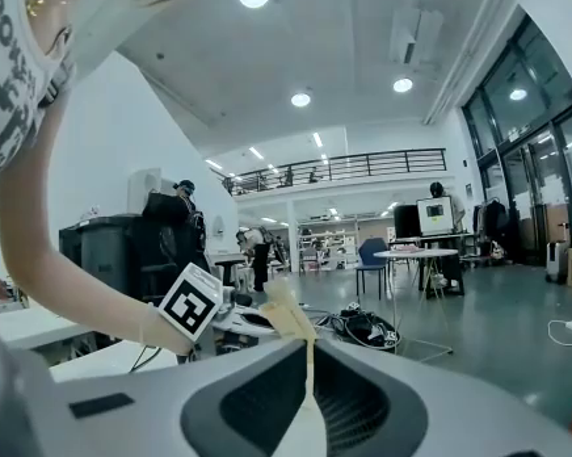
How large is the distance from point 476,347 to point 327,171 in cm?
647.5

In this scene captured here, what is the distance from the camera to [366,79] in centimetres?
485.7

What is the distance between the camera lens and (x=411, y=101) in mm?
5182

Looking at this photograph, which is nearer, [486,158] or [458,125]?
[486,158]

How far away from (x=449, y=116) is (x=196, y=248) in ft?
23.25

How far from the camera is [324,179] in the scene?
658.4 cm

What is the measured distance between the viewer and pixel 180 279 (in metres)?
0.24

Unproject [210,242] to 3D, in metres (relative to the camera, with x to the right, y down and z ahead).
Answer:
(-1.572, 0.272, 4.059)

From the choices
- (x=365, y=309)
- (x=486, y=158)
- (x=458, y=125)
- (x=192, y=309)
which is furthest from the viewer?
(x=458, y=125)

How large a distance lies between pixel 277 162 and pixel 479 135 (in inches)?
281.51

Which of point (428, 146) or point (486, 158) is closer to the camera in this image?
point (486, 158)

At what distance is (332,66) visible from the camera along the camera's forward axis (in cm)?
465.0

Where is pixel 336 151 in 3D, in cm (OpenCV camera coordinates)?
(198.1, -314.2, 763.6)

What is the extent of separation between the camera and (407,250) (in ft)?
3.39

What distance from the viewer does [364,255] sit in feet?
8.97

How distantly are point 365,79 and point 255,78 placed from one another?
10.498 ft

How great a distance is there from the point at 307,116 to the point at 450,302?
6805 mm

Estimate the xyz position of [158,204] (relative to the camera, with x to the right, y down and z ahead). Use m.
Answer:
(-0.895, -0.178, 1.297)

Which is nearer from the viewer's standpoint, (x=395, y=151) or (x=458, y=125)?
(x=458, y=125)

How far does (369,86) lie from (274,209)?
5.00 metres

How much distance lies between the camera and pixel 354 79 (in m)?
4.96

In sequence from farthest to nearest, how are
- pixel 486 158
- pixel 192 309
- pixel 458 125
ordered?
pixel 458 125, pixel 486 158, pixel 192 309

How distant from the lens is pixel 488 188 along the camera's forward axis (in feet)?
11.40
